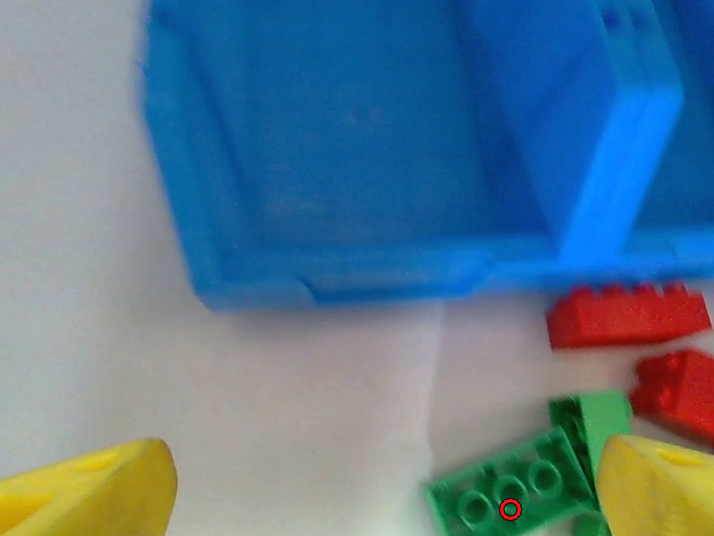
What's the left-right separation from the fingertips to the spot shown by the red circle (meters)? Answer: 0.05m right
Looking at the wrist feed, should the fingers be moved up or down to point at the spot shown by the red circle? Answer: down
